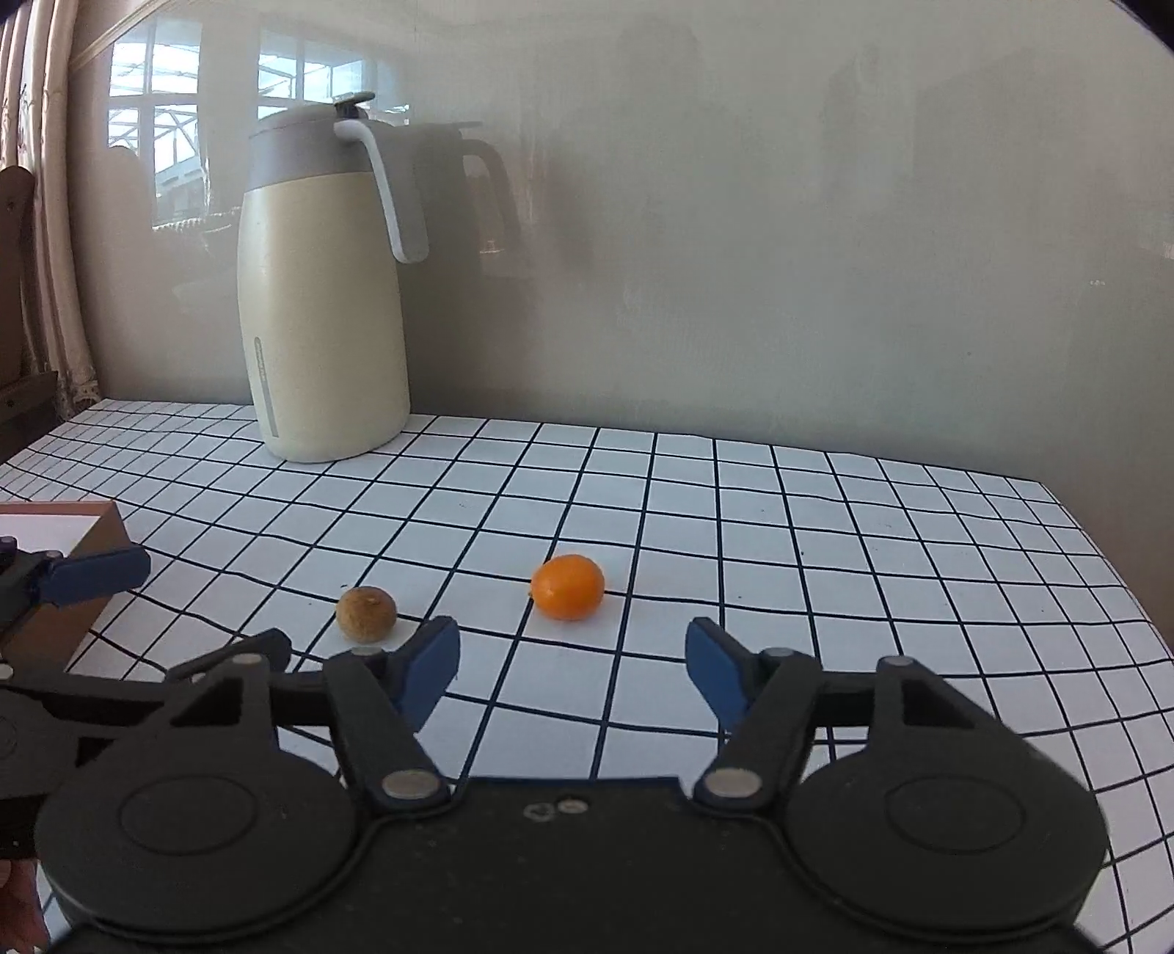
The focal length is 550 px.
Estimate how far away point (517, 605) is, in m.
0.27
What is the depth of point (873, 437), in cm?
42.6
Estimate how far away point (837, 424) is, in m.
0.43
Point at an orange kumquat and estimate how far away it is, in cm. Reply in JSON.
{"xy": [566, 585], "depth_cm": 24.5}
